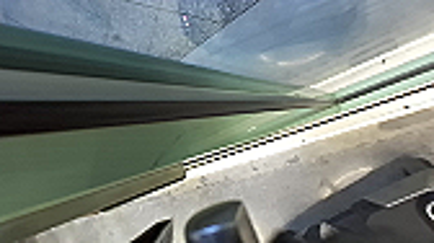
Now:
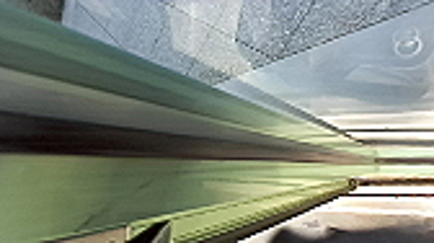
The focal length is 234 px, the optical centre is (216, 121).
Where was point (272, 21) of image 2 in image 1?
out of view
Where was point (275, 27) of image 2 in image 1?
out of view
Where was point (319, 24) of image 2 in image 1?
out of view
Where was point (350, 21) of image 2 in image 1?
out of view
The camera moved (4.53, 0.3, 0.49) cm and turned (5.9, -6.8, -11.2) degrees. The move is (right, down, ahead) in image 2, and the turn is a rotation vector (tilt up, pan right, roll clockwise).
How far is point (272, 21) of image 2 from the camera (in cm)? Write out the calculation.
Same point in image 1: out of view, so can't triangulate
Estimated depth ≈ 96.3 cm
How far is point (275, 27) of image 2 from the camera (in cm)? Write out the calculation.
Same point in image 1: out of view, so can't triangulate
Estimated depth ≈ 96.1 cm
